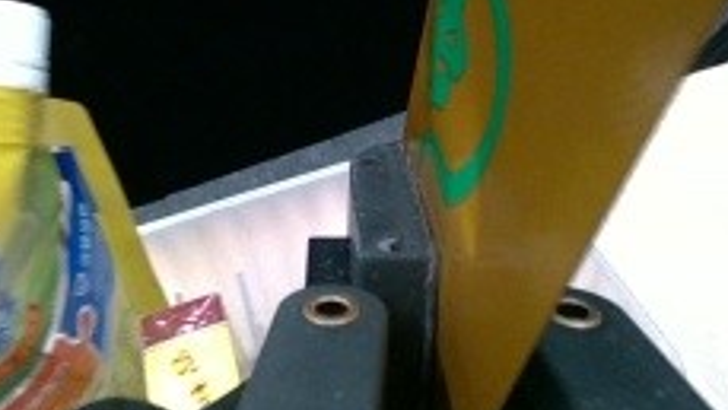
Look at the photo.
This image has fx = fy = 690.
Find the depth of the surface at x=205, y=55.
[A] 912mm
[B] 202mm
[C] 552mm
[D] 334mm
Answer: A
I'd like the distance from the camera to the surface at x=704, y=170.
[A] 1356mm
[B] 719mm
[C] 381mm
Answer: C
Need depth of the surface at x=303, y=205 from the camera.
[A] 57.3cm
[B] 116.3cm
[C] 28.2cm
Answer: C
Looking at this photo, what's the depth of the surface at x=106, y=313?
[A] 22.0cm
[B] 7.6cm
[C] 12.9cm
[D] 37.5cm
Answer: A
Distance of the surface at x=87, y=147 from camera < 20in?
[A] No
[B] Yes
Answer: B
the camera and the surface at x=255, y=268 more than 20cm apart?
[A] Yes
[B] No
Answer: A
